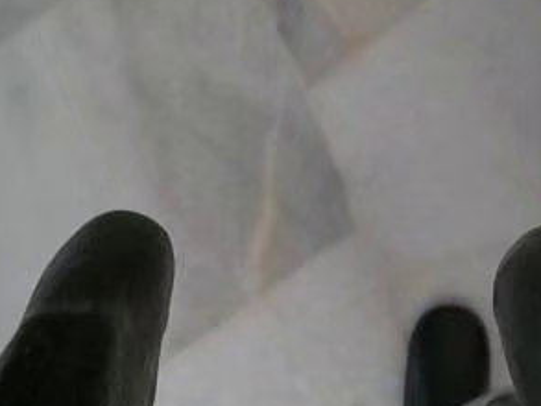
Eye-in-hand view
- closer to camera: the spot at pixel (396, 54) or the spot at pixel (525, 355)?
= spot at pixel (525, 355)
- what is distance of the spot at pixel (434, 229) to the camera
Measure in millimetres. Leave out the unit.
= 653
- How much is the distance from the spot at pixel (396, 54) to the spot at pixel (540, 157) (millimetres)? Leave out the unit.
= 154
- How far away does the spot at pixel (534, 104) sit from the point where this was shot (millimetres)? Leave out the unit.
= 652
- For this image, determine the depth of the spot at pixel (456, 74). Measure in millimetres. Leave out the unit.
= 661
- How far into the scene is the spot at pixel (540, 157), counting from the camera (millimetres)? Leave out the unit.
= 649
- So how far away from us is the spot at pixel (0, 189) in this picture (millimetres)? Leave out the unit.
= 699
